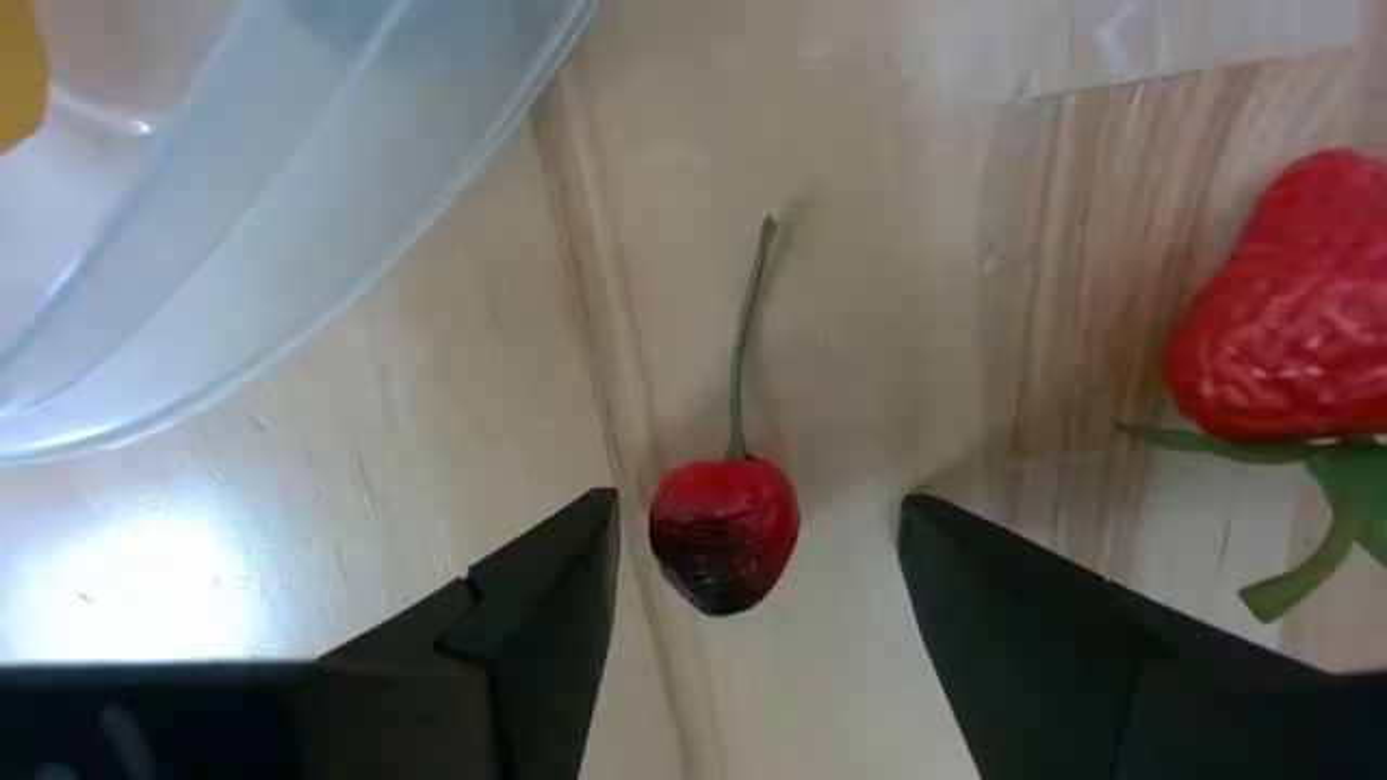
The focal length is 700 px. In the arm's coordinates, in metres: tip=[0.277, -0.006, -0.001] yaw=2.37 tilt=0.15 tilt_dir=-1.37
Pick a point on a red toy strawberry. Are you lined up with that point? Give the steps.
Red toy strawberry: at (1279, 343)
Where the gripper would land: (764, 520)
Gap right in the image: about 0.054 m
Gap up in the image: about 0.034 m
Image right, in the arm's axes = (cos(yaw), sin(yaw)) = (cos(2.37), sin(2.37)) = (-0.717, 0.697)
Image up, in the arm's axes = (-sin(yaw), cos(yaw)) = (-0.697, -0.717)
Move = gap right * image right + gap up * image up = 0.054 * (-0.717, 0.697) + 0.034 * (-0.697, -0.717) = (-0.062, 0.013) m
Target = tip + move = (0.277, -0.006) + (-0.062, 0.013) = (0.215, 0.007) m
Distance to move = sqrt((-0.062)^2 + 0.013^2) = 0.063 m
Lined up (within 0.02 m)? 0.063 >= 0.02, so no
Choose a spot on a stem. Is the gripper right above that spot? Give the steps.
Stem: at (740, 453)
Where the gripper would land: (764, 520)
Gap right in the image: about -0.004 m
Gap up in the image: about 0.011 m
Image right, in the arm's axes = (cos(yaw), sin(yaw)) = (cos(2.37), sin(2.37)) = (-0.717, 0.697)
Image up, in the arm's axes = (-sin(yaw), cos(yaw)) = (-0.697, -0.717)
Move = gap right * image right + gap up * image up = -0.004 * (-0.717, 0.697) + 0.011 * (-0.697, -0.717) = (-0.005, -0.011) m
Target = tip + move = (0.277, -0.006) + (-0.005, -0.011) = (0.272, -0.017) m
Distance to move = sqrt((-0.005)^2 + (-0.011)^2) = 0.012 m
Lined up (within 0.02 m)? 0.012 < 0.02, so yes
